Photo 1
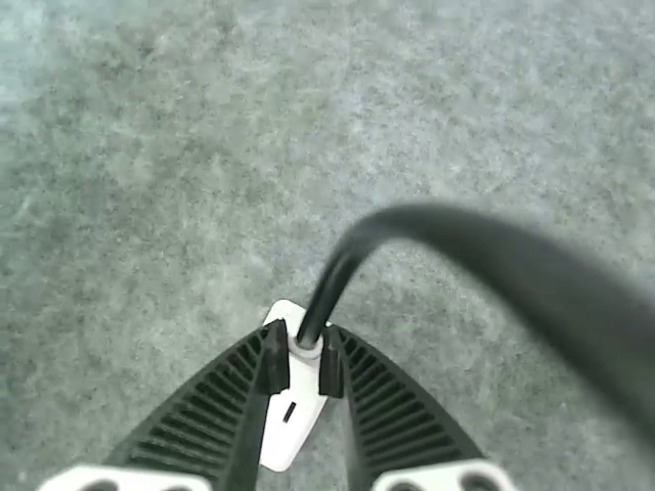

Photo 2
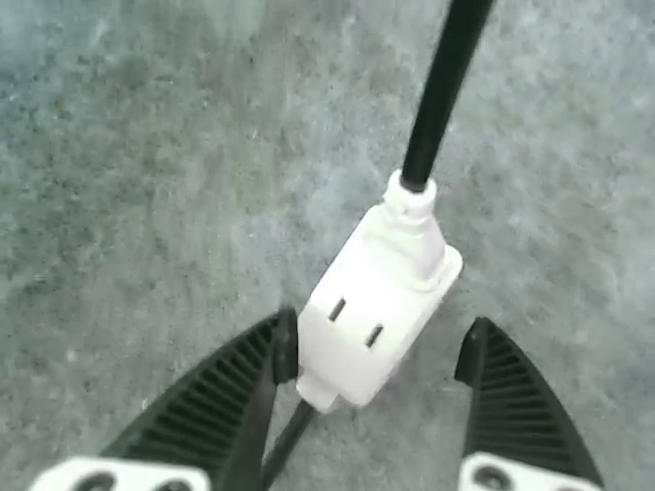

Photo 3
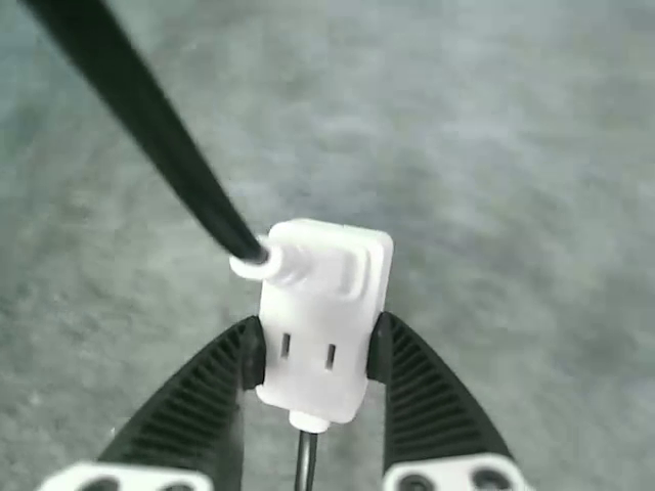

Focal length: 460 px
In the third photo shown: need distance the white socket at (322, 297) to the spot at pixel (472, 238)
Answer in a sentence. The distance from the white socket at (322, 297) to the spot at pixel (472, 238) is 5.4 cm.
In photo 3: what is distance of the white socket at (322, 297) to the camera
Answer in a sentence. Relative to the camera, the white socket at (322, 297) sits at a depth of 12.0 cm.
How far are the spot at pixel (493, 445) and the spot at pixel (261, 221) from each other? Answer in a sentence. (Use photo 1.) The spot at pixel (493, 445) and the spot at pixel (261, 221) sit about 11.5 cm from each other.
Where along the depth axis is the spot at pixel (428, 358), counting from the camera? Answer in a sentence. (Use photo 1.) The estimated depth of the spot at pixel (428, 358) from the camera is 16.6 cm.
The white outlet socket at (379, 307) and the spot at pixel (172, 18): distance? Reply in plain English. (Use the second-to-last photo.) Straight-line distance, the white outlet socket at (379, 307) to the spot at pixel (172, 18): 10.3 cm.
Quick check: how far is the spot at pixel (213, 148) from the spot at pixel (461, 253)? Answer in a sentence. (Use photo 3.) As the crow flies, the spot at pixel (213, 148) to the spot at pixel (461, 253) is 8.2 cm.
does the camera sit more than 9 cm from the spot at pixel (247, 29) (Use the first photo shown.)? Yes
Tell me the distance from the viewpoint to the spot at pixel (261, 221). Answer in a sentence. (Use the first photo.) The scene depth at the spot at pixel (261, 221) is 16.8 cm.
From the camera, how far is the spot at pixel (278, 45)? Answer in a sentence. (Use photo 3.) The depth of the spot at pixel (278, 45) is 12.8 cm.
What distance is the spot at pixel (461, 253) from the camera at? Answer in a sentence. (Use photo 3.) The camera's distance to the spot at pixel (461, 253) comes out to 14.5 cm.
